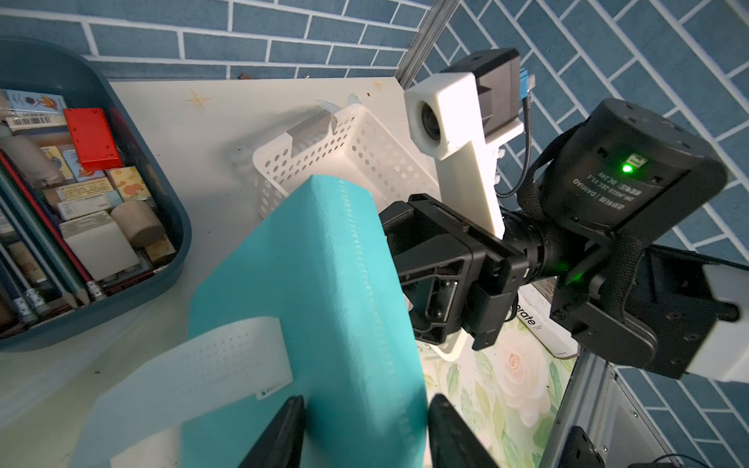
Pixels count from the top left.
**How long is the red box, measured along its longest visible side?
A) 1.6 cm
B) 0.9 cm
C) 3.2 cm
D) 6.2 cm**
D)

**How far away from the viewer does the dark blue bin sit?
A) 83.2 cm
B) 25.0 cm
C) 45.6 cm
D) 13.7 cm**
B)

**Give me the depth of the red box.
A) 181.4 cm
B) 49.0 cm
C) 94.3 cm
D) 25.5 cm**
D)

